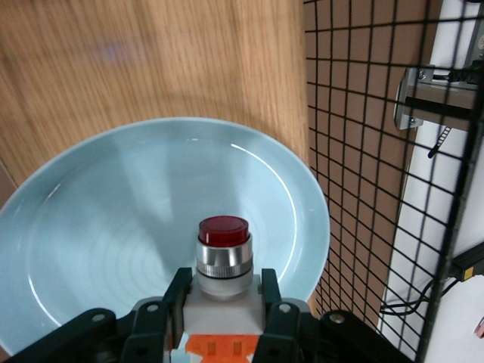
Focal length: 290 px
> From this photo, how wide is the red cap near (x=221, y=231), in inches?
About 0.8 in across.
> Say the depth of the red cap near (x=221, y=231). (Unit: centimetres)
Looks like 12.7 cm.
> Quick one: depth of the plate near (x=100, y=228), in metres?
About 0.153 m from the camera.
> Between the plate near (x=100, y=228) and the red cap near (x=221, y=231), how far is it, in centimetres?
I'd say 7.1 cm.
